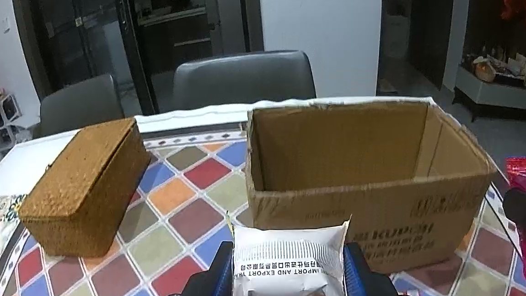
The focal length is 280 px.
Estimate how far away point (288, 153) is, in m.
0.352
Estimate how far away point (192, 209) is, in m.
0.408
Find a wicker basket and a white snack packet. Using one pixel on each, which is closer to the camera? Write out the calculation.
Wicker basket: at (75, 208), depth ≈ 28.6 cm
White snack packet: at (281, 268), depth ≈ 9.5 cm
Depths: 9.5 < 28.6
Answer: white snack packet
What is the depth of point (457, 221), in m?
0.247
